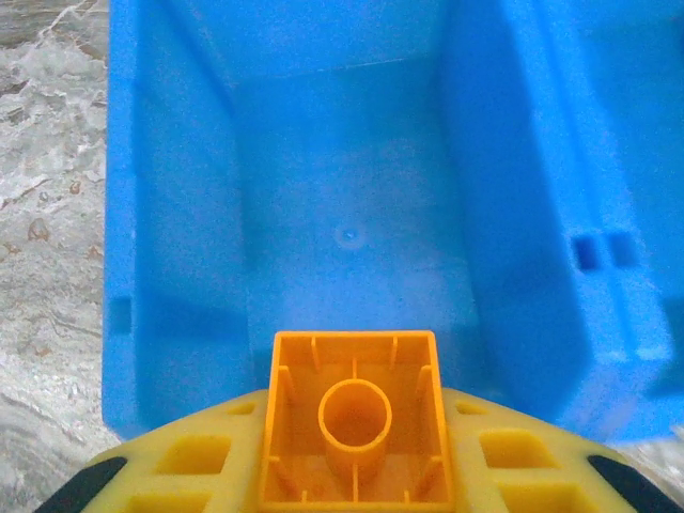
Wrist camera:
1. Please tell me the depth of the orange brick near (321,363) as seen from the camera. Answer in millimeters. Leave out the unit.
94
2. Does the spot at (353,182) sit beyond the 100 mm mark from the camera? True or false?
True.
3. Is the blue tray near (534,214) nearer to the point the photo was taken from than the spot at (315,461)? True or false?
False.
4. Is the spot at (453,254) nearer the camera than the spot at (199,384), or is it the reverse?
spot at (199,384)
